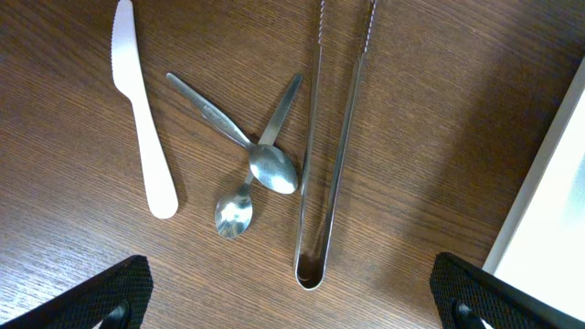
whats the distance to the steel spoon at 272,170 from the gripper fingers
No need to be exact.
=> The fingertips are 13cm from the steel spoon at 272,170.
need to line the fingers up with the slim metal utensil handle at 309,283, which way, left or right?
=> Right.
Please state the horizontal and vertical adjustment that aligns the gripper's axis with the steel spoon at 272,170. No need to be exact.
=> To line the gripper up with the steel spoon at 272,170 in its own frame, it should move 1cm left and 3cm down.
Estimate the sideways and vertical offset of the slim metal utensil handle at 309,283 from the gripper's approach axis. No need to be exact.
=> The alignment correction needed for the slim metal utensil handle at 309,283 in the end effector's frame is 1cm right and 11cm down.
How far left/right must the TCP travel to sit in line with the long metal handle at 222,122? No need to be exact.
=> Best guess: 5cm left.
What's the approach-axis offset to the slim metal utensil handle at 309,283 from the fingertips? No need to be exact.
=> 10cm ahead.
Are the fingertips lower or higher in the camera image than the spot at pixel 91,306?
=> The fingertips are higher in the camera image.
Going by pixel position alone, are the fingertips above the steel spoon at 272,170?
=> No.
